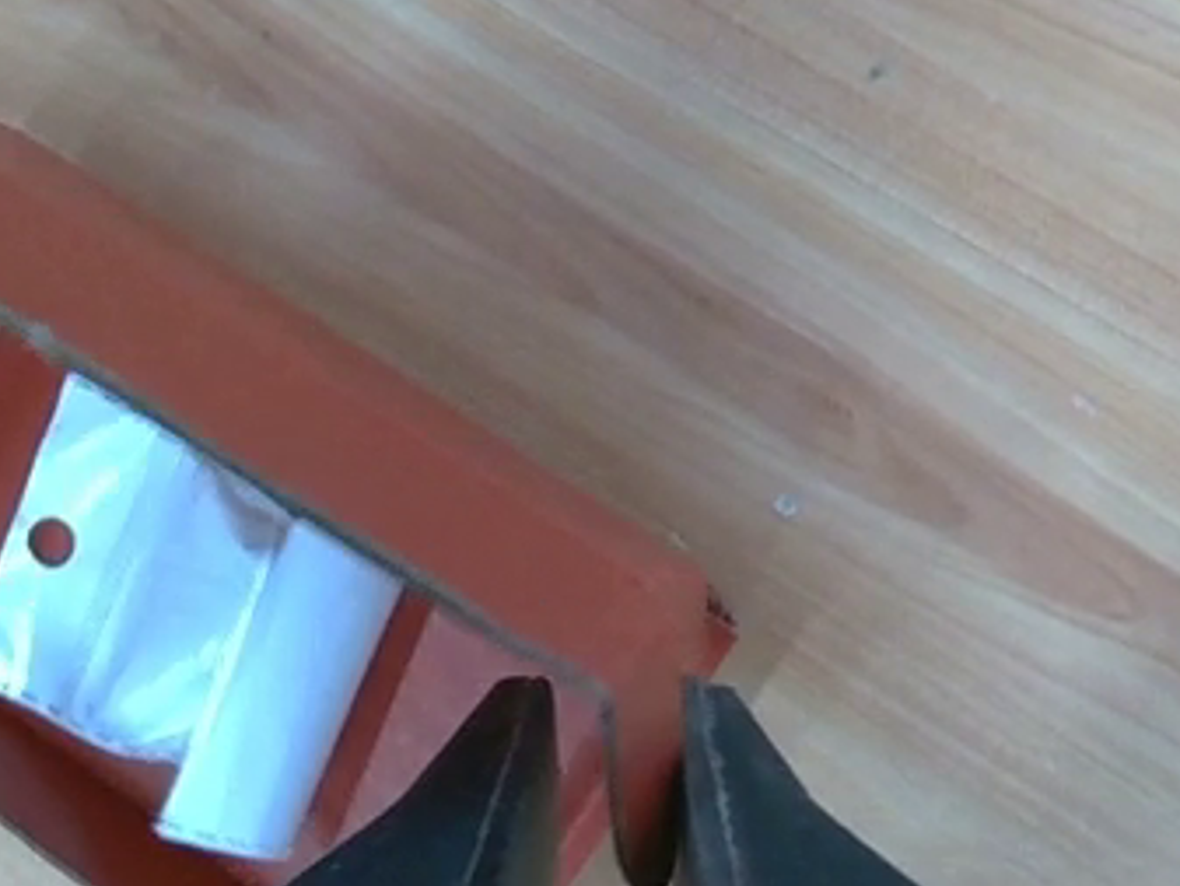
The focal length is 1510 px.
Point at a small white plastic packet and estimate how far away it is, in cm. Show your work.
Pixel: (173, 628)
Endpoints: (9, 534), (333, 742)
Span in pixels = √((333 − 9)² + (742 − 534)²) = 385 px
True span ≈ 6.0 cm
Depth = focal length × true span ÷ span in pixels = 1510 × 6.0 ÷ 385 = 23.5 cm
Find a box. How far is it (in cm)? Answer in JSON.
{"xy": [29, 285], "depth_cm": 12.2}
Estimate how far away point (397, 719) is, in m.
0.23
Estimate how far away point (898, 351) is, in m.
0.22
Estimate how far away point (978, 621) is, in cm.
21.7
